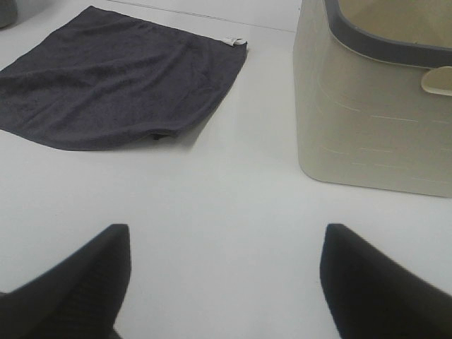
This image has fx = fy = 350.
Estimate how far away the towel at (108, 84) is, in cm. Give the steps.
Actual size ≈ 32.8 cm
Endpoints: (10, 63), (216, 108)
Size in the image = √((216 - 10)² + (108 - 63)²) = 211 px
Depth = focal length × actual size / size in the image = 350 × 32.8 / 211 = 54.4 cm
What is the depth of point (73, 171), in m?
0.43
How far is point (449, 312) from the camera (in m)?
0.07
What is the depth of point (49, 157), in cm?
44.7
